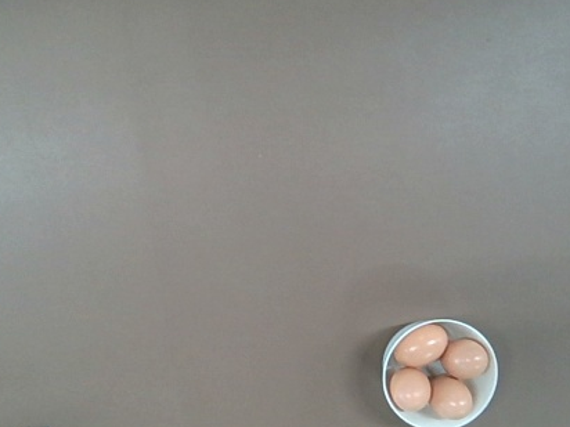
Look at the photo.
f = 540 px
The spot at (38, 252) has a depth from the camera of 555 mm.
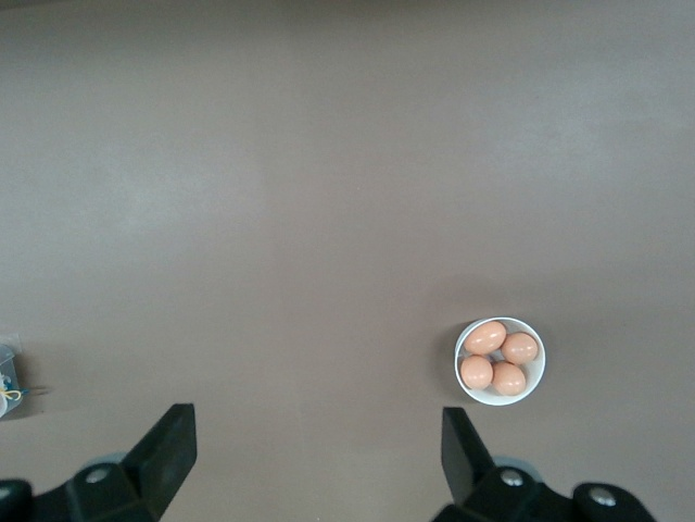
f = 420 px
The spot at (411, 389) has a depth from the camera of 591 mm.
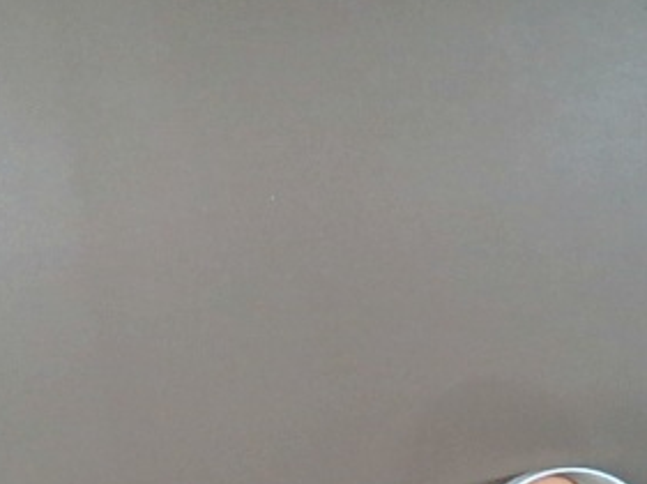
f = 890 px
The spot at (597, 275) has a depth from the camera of 590 mm.
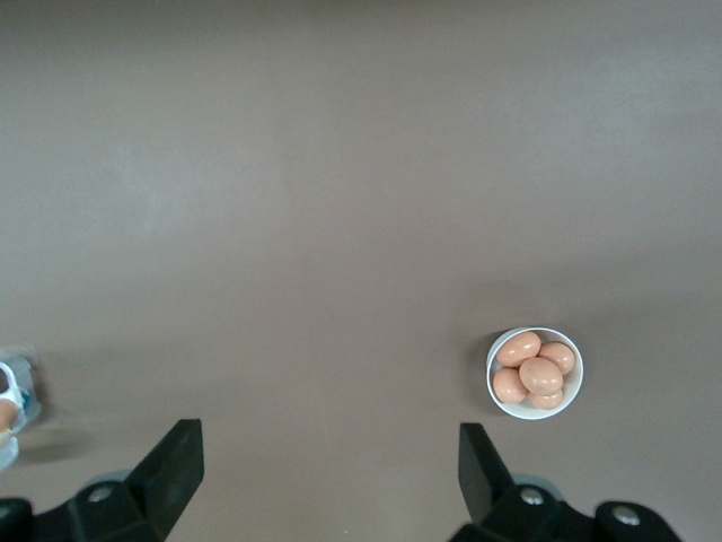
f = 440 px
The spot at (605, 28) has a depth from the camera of 514 mm.
